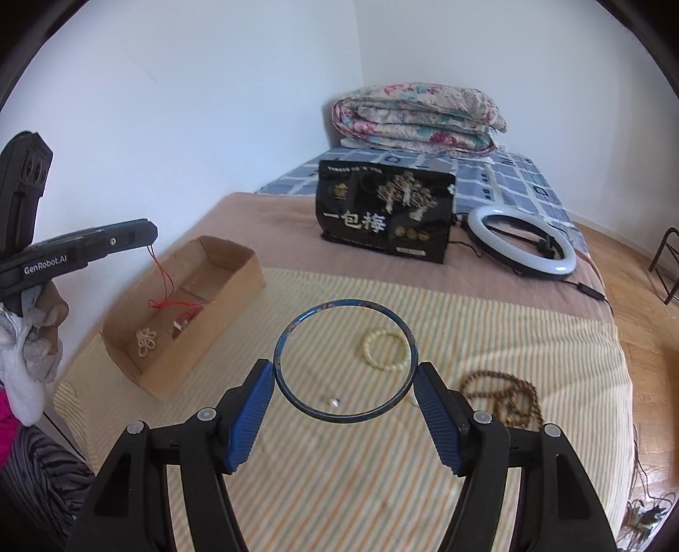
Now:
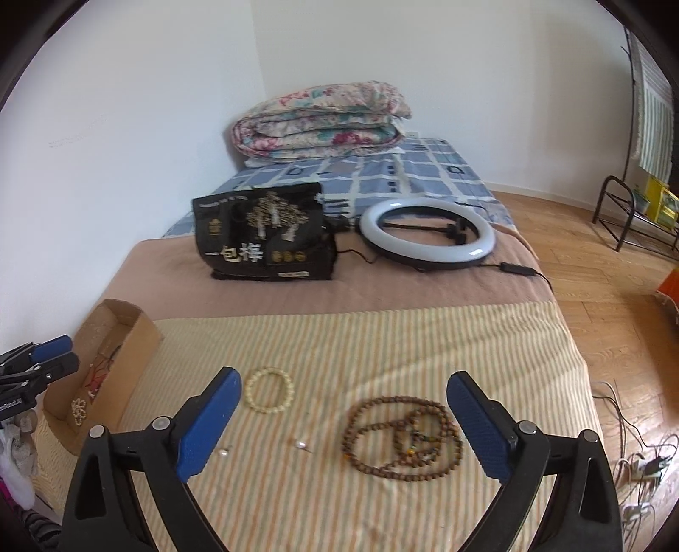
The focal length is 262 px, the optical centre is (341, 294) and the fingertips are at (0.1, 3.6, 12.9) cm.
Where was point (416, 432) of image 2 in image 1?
[513, 405]
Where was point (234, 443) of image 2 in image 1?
[346, 394]
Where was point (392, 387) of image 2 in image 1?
[495, 364]
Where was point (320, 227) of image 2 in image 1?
[448, 215]
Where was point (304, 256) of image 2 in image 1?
[426, 237]
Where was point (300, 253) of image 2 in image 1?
[424, 233]
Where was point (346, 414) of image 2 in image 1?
[458, 380]
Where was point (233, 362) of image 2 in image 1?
[349, 319]
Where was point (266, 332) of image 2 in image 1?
[384, 297]
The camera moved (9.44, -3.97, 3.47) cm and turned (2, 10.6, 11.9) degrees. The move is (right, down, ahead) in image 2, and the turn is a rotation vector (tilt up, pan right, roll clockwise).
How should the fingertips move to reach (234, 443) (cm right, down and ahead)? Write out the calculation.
In image 1: (346, 394)
Lens distortion: too large to triangulate
Depth by eye ≈ 23.0 cm
Right of the camera ≈ -11.5 cm
Down from the camera ≈ 15.8 cm
Offset = (right, down, depth) − fingertips = (-11.5, 15.8, 23.0) − (0.1, 3.6, 12.9) = (-11.6, 12.2, 10.1) cm
If I closed now, would that point be between the fingertips? no
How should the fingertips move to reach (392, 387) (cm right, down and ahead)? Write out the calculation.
In image 1: (495, 364)
Lens distortion: too large to triangulate
Depth by eye ≈ 26.2 cm
Right of the camera ≈ 5.4 cm
Down from the camera ≈ 9.8 cm
Offset = (right, down, depth) − fingertips = (5.4, 9.8, 26.2) − (0.1, 3.6, 12.9) = (5.3, 6.2, 13.3) cm
If I closed now, would that point be between the fingertips? no
